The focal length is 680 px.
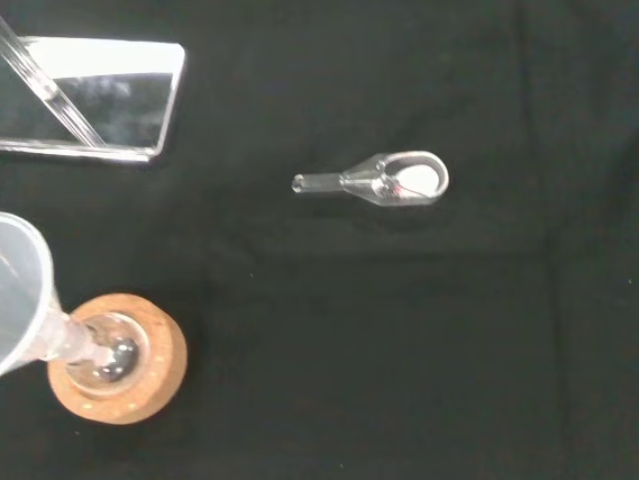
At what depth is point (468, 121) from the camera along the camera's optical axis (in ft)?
1.61

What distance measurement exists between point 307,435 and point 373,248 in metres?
0.13

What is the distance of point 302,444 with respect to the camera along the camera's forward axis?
1.397ft

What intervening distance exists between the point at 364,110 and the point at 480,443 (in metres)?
0.24

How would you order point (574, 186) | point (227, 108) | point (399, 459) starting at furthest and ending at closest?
point (227, 108) > point (574, 186) > point (399, 459)

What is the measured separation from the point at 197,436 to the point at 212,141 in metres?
0.21

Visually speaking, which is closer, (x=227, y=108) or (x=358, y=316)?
(x=358, y=316)

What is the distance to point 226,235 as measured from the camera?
481mm

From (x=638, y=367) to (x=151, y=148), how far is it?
0.36 metres

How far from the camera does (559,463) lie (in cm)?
40.5

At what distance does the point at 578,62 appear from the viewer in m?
0.50

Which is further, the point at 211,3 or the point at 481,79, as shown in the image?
the point at 211,3

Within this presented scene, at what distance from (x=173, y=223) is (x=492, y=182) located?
0.23m

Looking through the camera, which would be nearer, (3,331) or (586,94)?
(3,331)

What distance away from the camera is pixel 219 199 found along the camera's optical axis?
1.612ft

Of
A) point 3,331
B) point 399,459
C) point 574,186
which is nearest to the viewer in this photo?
point 3,331

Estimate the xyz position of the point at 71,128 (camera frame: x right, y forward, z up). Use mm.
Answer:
(-187, 525, 84)

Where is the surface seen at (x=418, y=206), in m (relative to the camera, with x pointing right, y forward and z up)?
(0.068, 0.471, 0.023)

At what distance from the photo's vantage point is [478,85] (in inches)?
19.65

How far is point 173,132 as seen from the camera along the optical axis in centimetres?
51.6

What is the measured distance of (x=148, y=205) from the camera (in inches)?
19.54

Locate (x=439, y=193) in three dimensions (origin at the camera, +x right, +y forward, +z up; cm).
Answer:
(8.2, 46.6, 3.2)

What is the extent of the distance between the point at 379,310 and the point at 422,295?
3.1 centimetres
